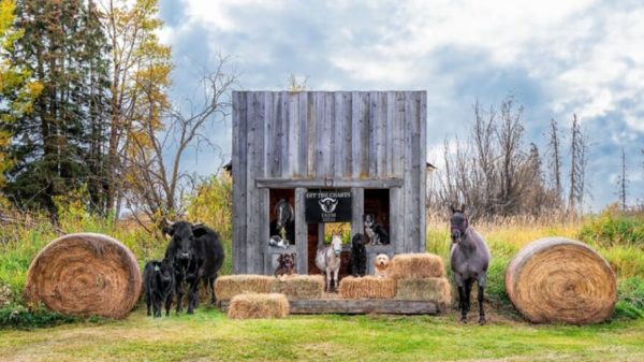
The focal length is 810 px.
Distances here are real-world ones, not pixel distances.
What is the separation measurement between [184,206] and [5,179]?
1289cm

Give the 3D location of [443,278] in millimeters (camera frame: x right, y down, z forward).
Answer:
(1952, 1565, 13047)

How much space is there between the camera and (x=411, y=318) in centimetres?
1253

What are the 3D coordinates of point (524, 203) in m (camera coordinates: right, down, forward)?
(6.74, 0.75, 27.12)

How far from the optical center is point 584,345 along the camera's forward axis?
34.4 feet

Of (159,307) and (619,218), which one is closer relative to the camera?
(159,307)

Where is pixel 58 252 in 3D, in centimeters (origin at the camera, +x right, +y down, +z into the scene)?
(-400, 109, 1237)

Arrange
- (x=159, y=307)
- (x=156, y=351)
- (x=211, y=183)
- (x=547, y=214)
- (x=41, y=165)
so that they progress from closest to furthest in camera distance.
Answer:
1. (x=156, y=351)
2. (x=159, y=307)
3. (x=211, y=183)
4. (x=547, y=214)
5. (x=41, y=165)

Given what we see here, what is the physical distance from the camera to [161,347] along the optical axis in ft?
32.0

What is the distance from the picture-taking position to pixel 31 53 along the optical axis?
30.4m

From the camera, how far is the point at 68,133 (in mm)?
29531

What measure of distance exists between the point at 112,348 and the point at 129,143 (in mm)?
17962

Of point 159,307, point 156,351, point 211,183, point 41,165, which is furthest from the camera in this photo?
point 41,165

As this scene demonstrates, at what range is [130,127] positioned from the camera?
2466 centimetres

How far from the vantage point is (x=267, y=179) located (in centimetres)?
1467

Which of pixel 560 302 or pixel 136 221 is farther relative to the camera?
pixel 136 221

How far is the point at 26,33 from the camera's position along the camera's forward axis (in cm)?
3042

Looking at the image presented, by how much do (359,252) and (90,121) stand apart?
18.4 m

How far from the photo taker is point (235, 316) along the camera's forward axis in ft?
39.3

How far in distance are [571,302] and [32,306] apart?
8.26 meters

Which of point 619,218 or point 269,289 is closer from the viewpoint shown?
point 269,289

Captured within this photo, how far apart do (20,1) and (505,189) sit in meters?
19.5

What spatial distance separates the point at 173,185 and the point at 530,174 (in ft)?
43.0
